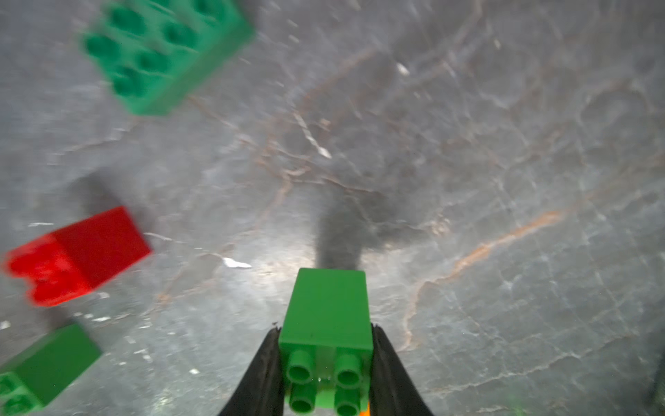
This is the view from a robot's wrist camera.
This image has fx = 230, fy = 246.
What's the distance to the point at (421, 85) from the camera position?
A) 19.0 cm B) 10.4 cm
B) 10.4 cm
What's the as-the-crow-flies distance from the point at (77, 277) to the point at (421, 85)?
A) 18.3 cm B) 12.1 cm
A) 18.3 cm
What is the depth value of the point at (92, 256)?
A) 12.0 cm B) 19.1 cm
A) 12.0 cm
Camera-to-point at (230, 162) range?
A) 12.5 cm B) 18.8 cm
A) 12.5 cm
